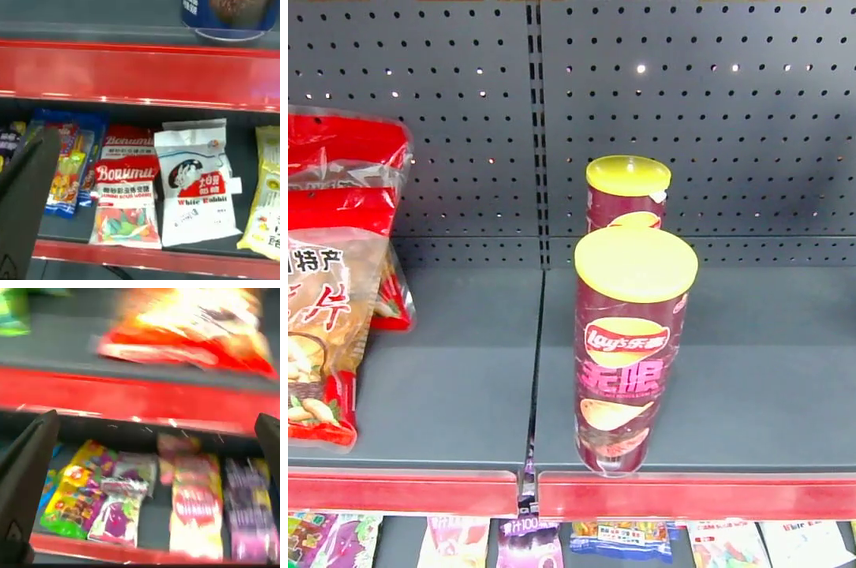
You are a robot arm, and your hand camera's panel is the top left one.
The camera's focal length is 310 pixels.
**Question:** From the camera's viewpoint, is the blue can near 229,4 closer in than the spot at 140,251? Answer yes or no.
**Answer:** yes

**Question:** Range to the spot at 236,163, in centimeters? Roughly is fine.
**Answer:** 62

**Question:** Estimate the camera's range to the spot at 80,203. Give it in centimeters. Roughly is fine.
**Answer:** 58

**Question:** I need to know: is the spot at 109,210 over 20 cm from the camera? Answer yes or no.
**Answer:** yes

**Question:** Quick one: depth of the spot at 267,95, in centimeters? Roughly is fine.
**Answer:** 21

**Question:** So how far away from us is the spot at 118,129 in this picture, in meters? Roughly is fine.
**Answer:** 0.69

